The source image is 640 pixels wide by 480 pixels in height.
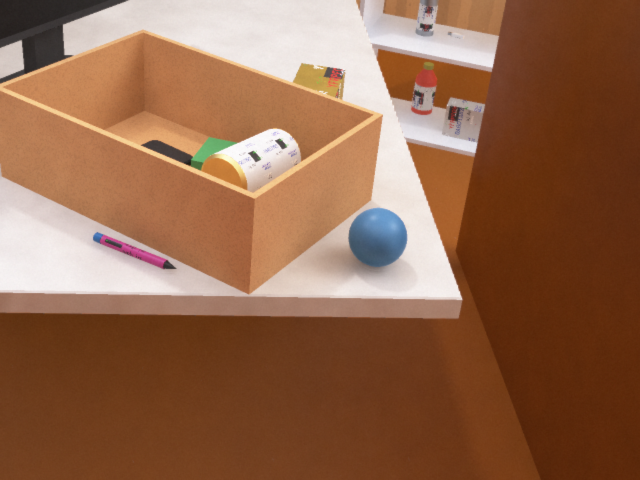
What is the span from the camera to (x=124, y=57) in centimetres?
127.0

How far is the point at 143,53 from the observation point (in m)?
1.300

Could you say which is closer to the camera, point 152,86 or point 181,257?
point 181,257

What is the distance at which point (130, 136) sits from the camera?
1.280 meters

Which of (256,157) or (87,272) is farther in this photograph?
(256,157)

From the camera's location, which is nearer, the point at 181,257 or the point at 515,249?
the point at 181,257

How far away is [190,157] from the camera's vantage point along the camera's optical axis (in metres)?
1.229

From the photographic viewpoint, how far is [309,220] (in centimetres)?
107.1

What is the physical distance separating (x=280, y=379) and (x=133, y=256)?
2.820ft

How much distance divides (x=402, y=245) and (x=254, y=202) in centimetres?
19.1

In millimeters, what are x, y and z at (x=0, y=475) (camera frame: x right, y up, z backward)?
(-538, -397, -1595)

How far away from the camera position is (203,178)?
0.975 m

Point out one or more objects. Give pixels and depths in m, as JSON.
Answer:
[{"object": "marker", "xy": [132, 251], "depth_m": 1.045}, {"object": "can", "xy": [255, 160], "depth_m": 1.086}]

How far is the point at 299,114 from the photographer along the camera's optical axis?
1196mm

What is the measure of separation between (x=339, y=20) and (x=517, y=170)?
1.508 feet

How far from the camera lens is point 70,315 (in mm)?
1964

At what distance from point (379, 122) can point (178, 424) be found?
83.2cm

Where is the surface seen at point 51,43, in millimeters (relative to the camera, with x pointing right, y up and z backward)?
(-378, 277, -1333)
